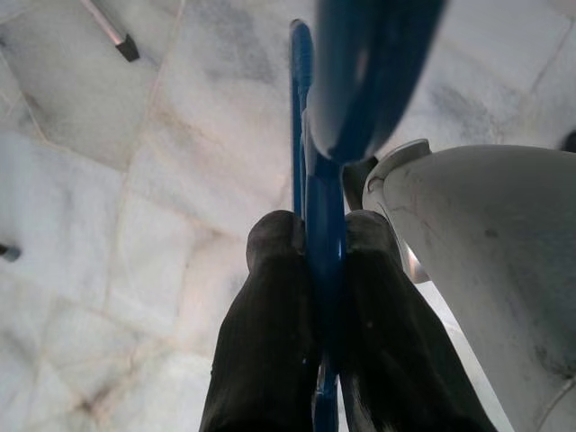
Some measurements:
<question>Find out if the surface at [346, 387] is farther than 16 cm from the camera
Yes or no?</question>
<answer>no</answer>
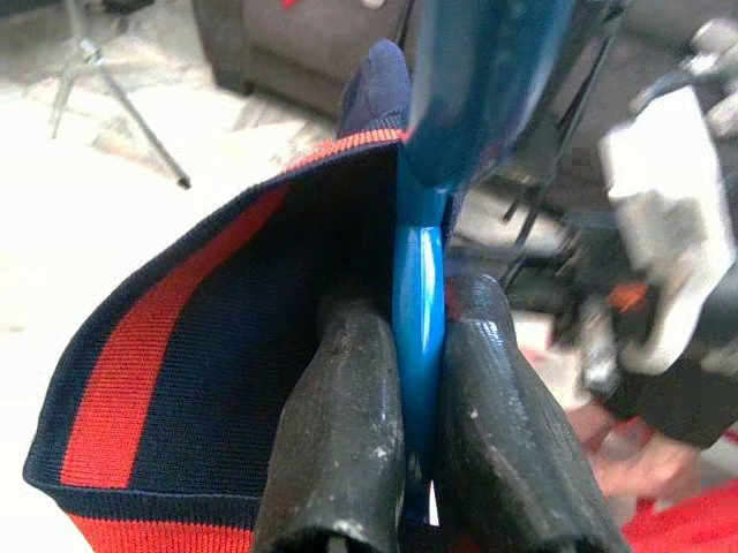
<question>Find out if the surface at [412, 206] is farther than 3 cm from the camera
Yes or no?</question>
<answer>yes</answer>
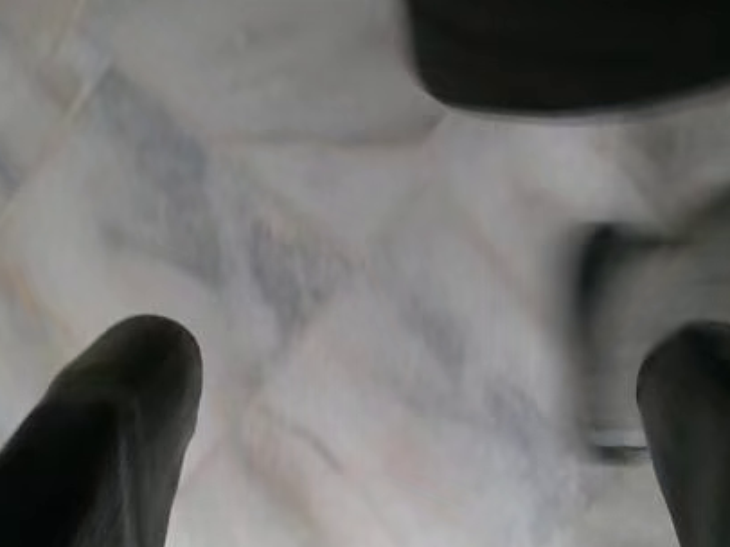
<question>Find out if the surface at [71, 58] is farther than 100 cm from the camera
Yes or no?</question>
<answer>no</answer>
